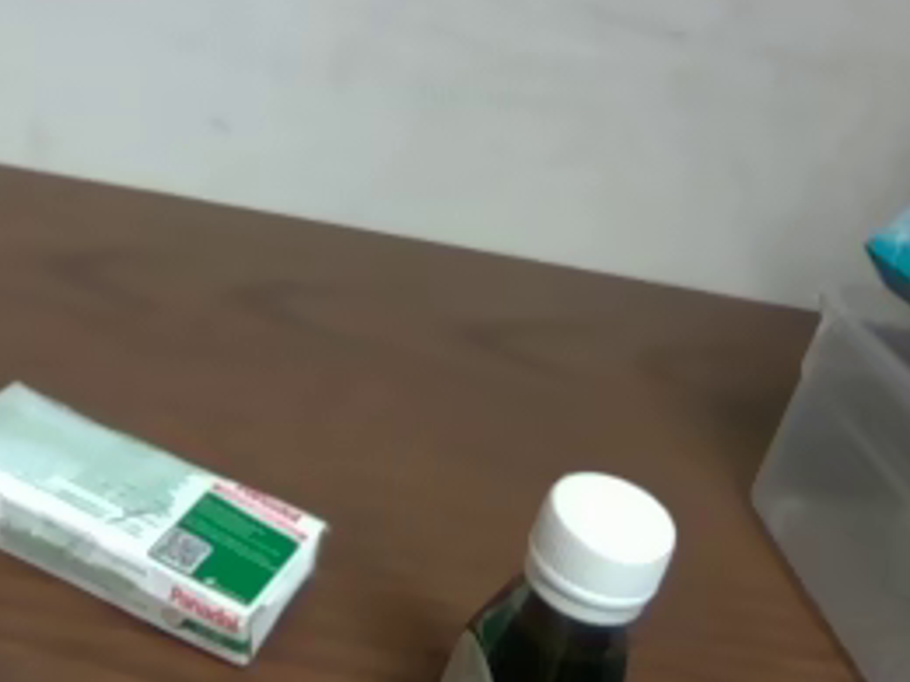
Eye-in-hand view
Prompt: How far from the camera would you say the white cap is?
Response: Its depth is about 24.3 cm.

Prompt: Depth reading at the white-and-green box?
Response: I'd say 33.5 cm.

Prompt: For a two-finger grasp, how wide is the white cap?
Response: Close to 2.9 cm.

